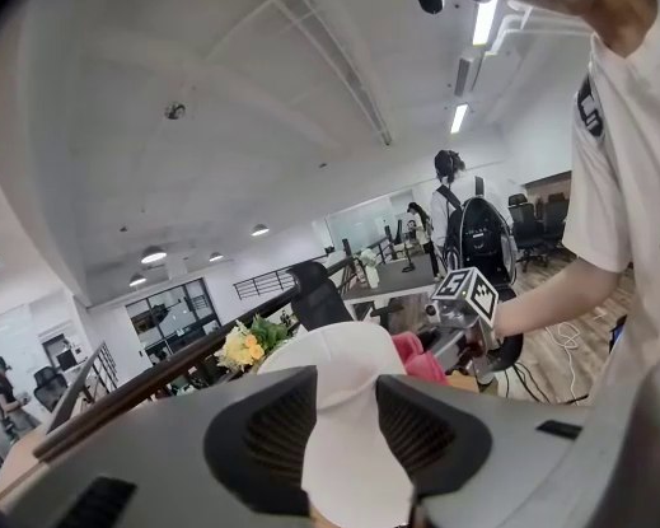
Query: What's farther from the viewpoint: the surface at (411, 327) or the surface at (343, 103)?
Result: the surface at (343, 103)
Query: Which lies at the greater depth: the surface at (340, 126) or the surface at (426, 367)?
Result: the surface at (340, 126)
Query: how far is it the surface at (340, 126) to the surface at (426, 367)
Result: 4.23 meters
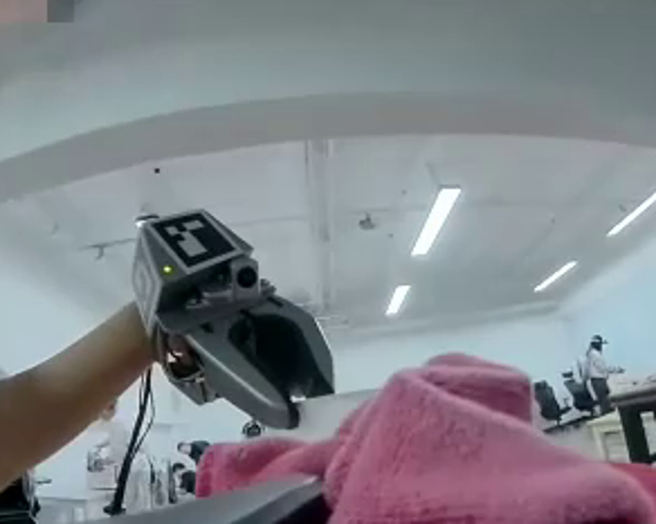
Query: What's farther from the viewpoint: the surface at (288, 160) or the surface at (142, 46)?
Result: the surface at (288, 160)
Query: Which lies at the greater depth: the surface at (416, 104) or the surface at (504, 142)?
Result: the surface at (504, 142)
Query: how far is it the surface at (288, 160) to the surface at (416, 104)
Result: 1.99 meters
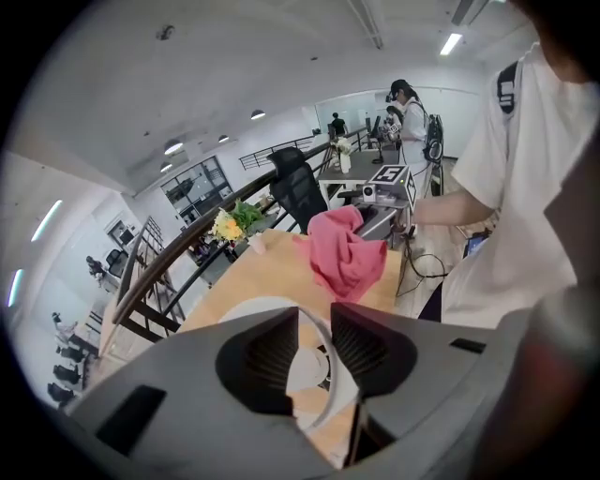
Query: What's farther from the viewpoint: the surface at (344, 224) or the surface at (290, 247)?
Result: the surface at (290, 247)
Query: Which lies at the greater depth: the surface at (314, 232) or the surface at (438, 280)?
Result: the surface at (438, 280)
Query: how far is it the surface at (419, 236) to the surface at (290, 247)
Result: 1.63 meters
